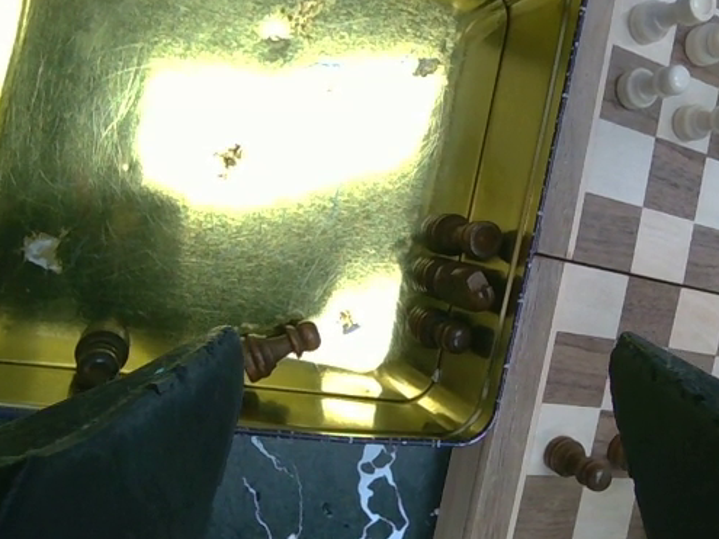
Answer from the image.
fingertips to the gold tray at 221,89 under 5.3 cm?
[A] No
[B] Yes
A
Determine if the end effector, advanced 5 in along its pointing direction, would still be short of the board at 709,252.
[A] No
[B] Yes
A
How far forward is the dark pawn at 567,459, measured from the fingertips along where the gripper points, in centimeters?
1.9 cm
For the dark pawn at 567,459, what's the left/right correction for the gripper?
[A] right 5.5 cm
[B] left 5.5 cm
A
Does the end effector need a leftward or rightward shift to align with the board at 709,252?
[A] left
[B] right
B
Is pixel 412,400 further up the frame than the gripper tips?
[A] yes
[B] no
B
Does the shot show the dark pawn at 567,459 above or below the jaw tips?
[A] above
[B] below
B
